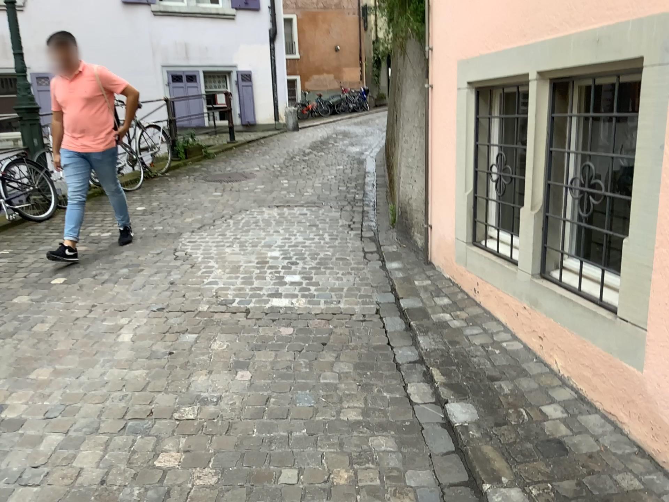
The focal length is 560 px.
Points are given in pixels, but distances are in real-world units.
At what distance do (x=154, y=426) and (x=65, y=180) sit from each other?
8.85 ft

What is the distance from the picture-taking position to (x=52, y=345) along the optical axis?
2947 mm

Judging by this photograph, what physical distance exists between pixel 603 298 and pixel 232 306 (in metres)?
2.02

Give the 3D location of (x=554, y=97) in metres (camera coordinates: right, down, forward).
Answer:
(1.01, -0.69, 2.49)

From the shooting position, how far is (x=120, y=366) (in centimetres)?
271

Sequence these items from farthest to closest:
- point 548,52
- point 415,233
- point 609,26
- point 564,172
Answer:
point 415,233 > point 564,172 > point 548,52 > point 609,26

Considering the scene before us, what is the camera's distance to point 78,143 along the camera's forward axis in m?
4.17

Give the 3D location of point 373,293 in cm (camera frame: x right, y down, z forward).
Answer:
(28, 26, 341)

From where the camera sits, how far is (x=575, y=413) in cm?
216

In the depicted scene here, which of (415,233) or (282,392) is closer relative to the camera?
(282,392)

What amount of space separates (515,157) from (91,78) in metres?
3.07

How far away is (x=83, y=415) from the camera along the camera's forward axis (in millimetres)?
2346

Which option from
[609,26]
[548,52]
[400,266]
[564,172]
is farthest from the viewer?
[400,266]

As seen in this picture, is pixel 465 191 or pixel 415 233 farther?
pixel 415 233

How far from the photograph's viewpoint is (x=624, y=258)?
197 cm

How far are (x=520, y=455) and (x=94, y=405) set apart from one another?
5.77 ft

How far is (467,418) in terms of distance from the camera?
2.17 metres

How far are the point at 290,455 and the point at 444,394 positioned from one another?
0.71m

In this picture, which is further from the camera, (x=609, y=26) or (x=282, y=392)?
(x=282, y=392)

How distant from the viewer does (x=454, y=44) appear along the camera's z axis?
3084 mm

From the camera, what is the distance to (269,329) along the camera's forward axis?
9.95 ft

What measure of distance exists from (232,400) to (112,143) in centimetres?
276

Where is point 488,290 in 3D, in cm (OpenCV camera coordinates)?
(87, 21, 303)
